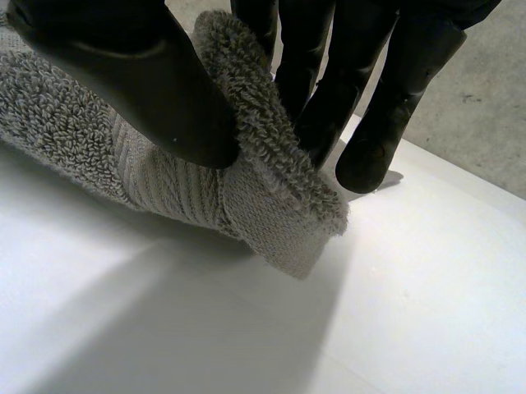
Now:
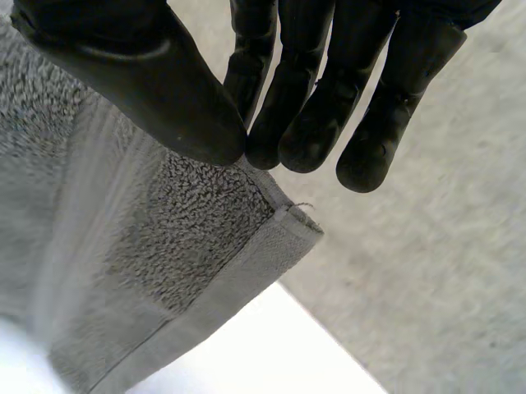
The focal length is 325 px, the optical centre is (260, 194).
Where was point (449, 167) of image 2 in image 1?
out of view
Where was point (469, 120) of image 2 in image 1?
out of view
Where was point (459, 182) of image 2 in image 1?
out of view
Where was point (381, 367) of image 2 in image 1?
[524, 180]
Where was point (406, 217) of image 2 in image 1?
out of view
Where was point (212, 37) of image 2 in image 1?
out of view
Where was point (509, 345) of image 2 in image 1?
out of view
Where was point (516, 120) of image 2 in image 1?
out of view
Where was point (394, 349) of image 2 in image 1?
out of view
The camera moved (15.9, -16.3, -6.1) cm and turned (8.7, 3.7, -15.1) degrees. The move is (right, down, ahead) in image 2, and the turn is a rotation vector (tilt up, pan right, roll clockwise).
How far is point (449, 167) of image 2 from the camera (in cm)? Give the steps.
Match in image 1: out of view, so can't triangulate
Estimated depth ≈ 53.8 cm
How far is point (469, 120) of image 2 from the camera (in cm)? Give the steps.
Match in image 1: out of view, so can't triangulate
Estimated depth ≈ 51.9 cm
